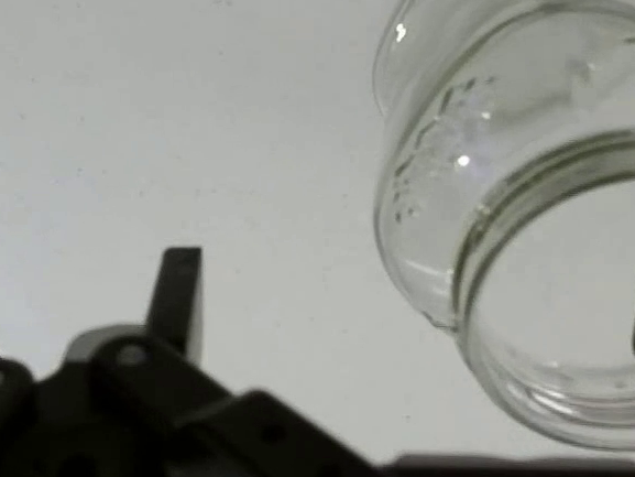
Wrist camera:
Of the two, the spot at pixel (330, 407) and the spot at pixel (171, 263), the farther is the spot at pixel (330, 407).
The estimated depth of the spot at pixel (280, 196) from the camera is 324 mm.
The direct distance between the spot at pixel (280, 196) and the spot at pixel (210, 18) works out to 76 mm.
